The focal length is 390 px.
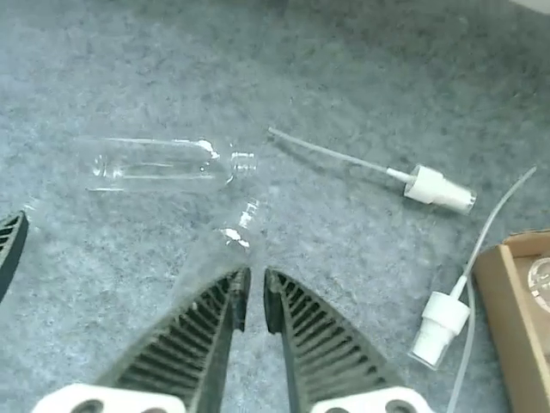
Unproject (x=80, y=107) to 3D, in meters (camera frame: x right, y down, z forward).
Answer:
(-0.161, -0.078, 0.305)

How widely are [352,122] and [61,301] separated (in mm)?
236

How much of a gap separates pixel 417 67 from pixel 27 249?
318mm

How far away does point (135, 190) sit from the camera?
0.277 metres

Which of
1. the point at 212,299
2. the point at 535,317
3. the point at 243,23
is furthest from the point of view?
the point at 243,23

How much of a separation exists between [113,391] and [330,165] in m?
0.228

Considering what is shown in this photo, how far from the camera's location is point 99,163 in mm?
285

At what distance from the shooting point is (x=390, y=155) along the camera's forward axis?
28.5cm

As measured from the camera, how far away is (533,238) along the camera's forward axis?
0.728 feet

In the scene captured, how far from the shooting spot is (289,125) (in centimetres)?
29.6

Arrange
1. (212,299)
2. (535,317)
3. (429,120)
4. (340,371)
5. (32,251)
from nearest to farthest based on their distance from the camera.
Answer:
(340,371) → (212,299) → (535,317) → (32,251) → (429,120)

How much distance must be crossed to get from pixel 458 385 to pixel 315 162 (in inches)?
6.59

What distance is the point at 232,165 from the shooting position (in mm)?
283

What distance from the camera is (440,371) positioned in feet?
0.756

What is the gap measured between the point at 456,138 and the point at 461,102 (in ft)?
0.110

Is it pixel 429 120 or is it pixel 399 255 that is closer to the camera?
pixel 399 255

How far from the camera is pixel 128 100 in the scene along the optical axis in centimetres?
30.6

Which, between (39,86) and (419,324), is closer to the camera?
(419,324)

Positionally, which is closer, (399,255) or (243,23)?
(399,255)

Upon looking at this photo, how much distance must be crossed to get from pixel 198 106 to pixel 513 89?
0.247 meters

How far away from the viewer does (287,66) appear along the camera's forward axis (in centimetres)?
31.7

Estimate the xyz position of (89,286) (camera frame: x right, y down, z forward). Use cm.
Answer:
(-12.7, 5.2, 25.2)

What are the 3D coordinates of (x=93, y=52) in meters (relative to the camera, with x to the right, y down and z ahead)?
(-0.161, -0.129, 0.325)
